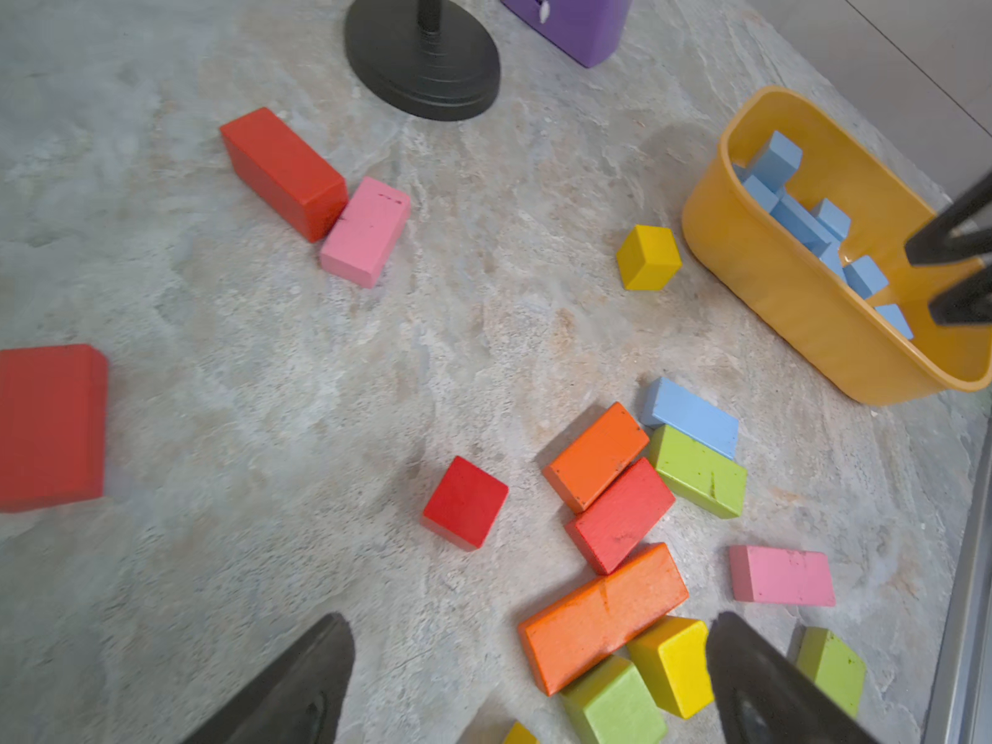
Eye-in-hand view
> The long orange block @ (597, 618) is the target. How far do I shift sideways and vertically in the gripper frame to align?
Aligning the claw with the long orange block @ (597, 618) in the tool frame takes 2.9 cm to the right and 9.1 cm down.
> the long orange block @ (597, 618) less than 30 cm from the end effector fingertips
yes
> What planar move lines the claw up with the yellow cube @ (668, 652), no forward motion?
5.9 cm to the right and 9.4 cm down, then it's aligned.
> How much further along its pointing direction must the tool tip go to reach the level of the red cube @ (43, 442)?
That'd be 6.9 cm.
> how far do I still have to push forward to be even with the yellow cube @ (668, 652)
Looks like 5.3 cm.
